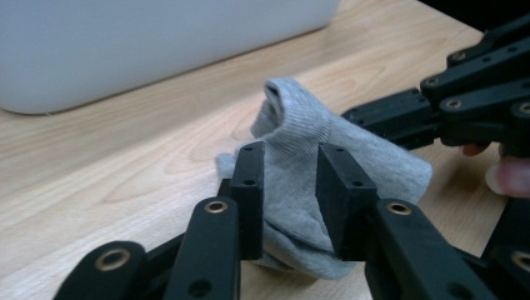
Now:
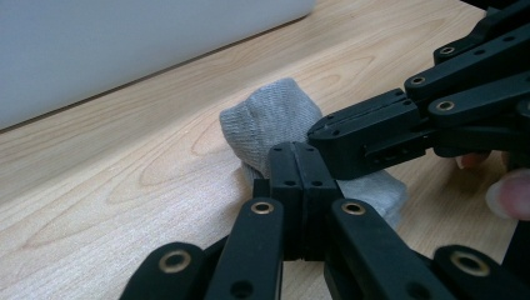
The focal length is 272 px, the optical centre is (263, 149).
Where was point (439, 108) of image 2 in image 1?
[448, 105]
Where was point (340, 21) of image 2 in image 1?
[354, 34]
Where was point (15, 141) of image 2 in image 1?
[84, 118]
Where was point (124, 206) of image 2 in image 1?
[180, 176]
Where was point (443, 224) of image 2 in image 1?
[442, 209]
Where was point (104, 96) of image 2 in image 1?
[154, 85]
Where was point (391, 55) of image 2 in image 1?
[400, 67]
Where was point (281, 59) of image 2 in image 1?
[304, 63]
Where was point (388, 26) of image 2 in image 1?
[396, 41]
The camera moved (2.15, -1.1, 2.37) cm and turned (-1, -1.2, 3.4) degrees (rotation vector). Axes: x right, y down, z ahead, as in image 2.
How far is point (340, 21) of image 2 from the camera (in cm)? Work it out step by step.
Same point in image 1: (354, 34)
Lens distortion: small
Corrected for the turn = (354, 34) rotated by (1, 1.2, -3.4) degrees = (354, 22)
Disparity in x = 354 - 340 = 14 px
Pixels from centre = 354 - 263 = 91 px
Depth = (focal length * move right - pixels from centre * move ahead) / disparity = (272 * 2.15 - 91 * 2.37) / 14 = (584.8 - 215.67) / 14 = 369.13 / 14 = 26.4 cm
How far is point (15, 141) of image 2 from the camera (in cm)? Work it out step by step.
Same point in image 1: (84, 118)
Lens distortion: small
Corrected for the turn = (84, 118) rotated by (1, 1.2, -3.4) degrees = (90, 124)
Disparity in x = 90 - 15 = 75 px
Pixels from centre = 90 - 263 = -173 px
Depth = (focal length * move right - pixels from centre * move ahead) / disparity = (272 * 2.15 - (-173) * 2.37) / 75 = (584.8 - (-410.01)) / 75 = 994.81 / 75 = 13.3 cm
